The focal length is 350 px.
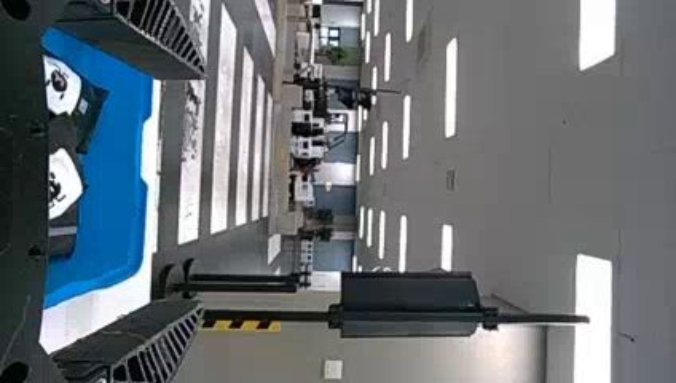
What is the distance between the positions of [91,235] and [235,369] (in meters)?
2.212

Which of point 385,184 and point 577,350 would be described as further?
point 385,184

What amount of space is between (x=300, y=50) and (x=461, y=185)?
571.5 cm

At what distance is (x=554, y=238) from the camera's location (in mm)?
2378

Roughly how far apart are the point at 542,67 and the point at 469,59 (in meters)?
1.431

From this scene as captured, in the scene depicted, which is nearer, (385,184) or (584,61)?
(584,61)

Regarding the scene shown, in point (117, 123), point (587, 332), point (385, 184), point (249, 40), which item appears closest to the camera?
point (117, 123)

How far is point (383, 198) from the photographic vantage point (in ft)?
25.952

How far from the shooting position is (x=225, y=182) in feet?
11.485

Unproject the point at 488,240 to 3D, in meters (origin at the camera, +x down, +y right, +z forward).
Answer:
(0.484, 1.433, 3.292)

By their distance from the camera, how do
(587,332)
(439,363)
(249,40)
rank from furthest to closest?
(249,40) → (439,363) → (587,332)

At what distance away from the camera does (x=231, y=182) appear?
3.765 meters

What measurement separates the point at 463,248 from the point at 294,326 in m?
2.302

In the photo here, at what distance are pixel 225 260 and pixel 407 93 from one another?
4586 millimetres

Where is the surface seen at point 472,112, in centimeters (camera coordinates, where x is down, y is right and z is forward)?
(-83.8, 145.4, 374.1)

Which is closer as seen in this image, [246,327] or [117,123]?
[117,123]

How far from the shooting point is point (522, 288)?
8.946 ft

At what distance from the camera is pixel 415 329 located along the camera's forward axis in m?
1.694

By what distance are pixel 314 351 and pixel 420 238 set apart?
3.473 m

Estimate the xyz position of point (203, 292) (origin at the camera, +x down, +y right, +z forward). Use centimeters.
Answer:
(75.0, -98.3, 249.5)

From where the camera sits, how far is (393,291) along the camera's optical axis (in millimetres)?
1726

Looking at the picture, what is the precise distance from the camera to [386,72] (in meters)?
7.776

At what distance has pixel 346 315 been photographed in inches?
63.87
